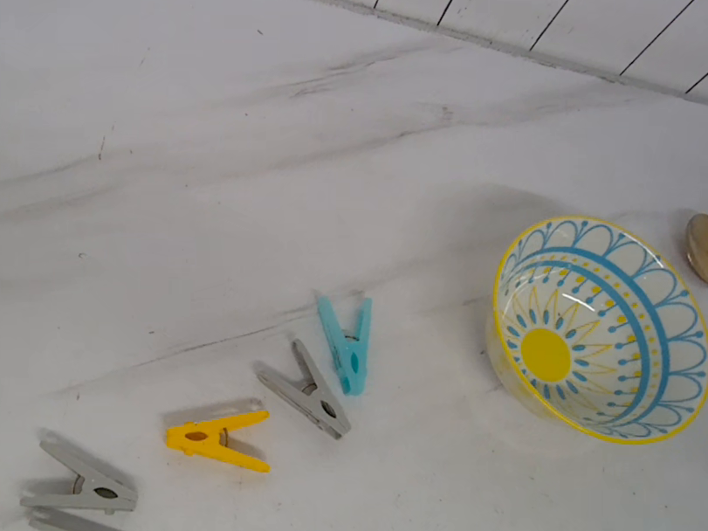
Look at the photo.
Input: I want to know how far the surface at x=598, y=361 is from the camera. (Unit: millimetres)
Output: Roughly 398mm.
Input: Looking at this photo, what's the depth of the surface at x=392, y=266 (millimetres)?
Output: The camera is 390mm from the surface at x=392, y=266.
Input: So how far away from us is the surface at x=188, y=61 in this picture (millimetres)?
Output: I'd say 403mm.
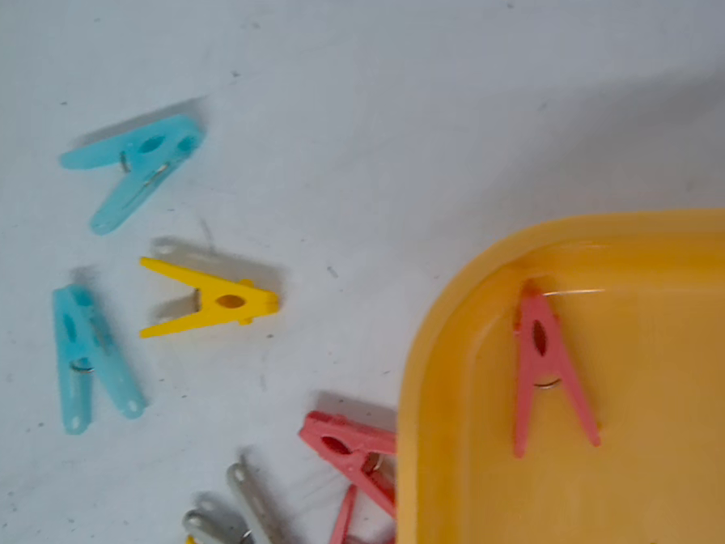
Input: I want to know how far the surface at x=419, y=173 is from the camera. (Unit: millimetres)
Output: Roughly 206mm.
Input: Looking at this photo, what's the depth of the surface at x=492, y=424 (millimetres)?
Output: The camera is 194mm from the surface at x=492, y=424.
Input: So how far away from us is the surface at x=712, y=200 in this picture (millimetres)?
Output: I'd say 182mm.
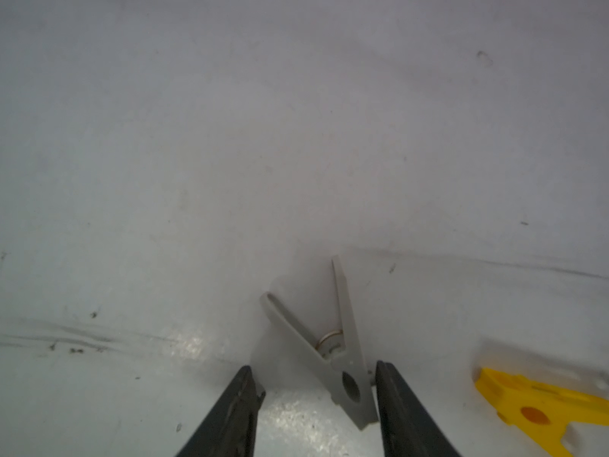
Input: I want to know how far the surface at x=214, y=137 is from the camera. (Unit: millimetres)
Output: Roughly 92mm.
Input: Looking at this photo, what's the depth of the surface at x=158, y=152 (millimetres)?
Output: The camera is 92mm from the surface at x=158, y=152.
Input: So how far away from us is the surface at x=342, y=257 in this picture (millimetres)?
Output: I'd say 96mm.
